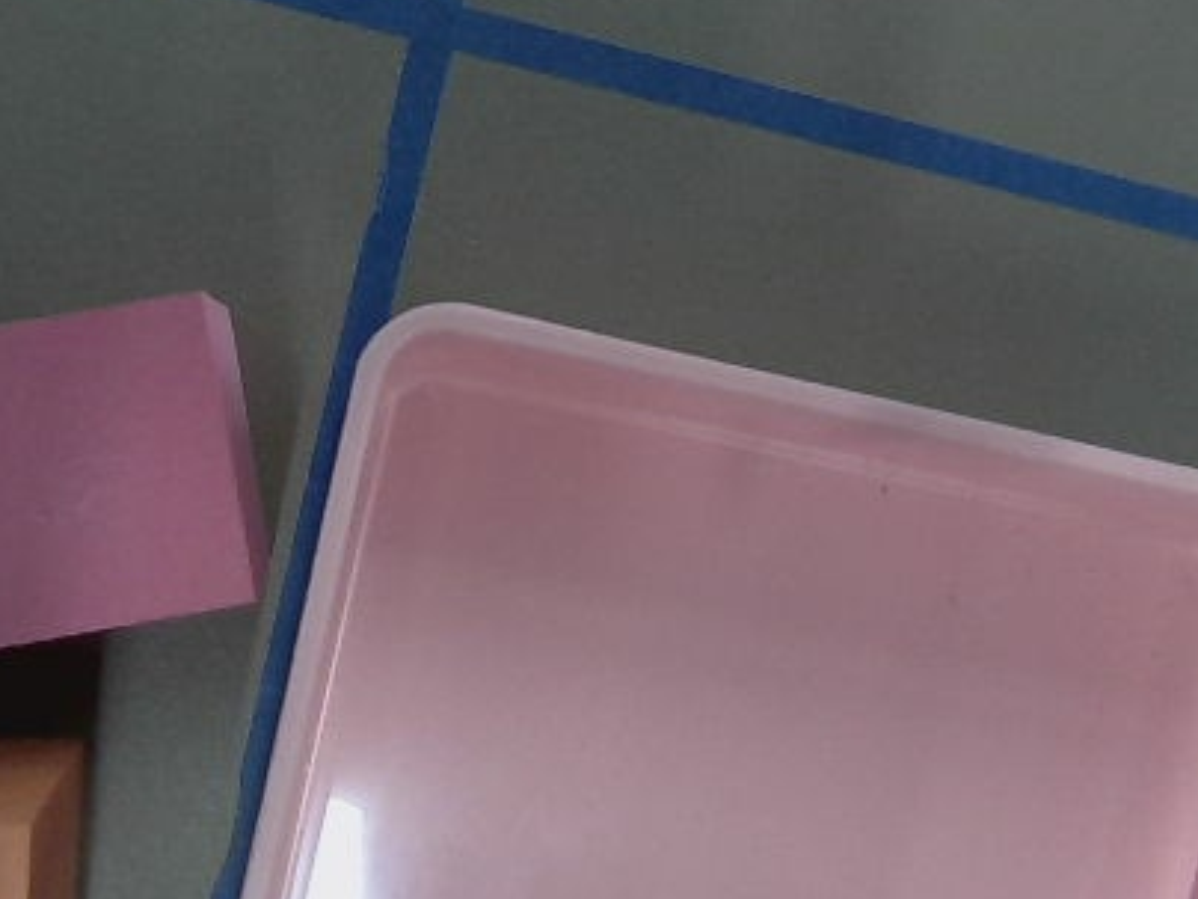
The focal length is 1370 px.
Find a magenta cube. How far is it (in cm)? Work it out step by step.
Location: (78, 461)
Edge pixels: (52, 317), (106, 627)
Size in pixels = sqrt((106 - 52)**2 + (627 - 317)**2) = 315 px
Physical size ~ 5.7 cm
Distance = focal length * physical size / size in pixels = 1370 * 5.7 / 315 = 24.8 cm
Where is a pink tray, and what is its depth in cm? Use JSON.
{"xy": [805, 787], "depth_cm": 32.6}
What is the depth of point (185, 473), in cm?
24.7
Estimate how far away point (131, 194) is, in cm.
30.3
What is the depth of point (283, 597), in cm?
31.3
